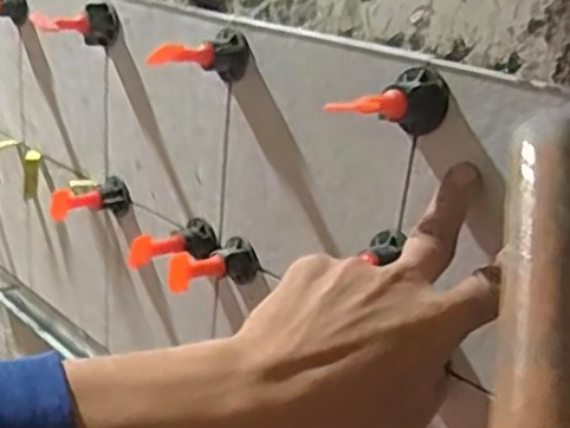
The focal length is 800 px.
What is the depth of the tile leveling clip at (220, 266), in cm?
51.3
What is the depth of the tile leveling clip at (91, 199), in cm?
62.8
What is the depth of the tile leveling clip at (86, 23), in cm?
57.5
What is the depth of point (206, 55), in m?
0.466
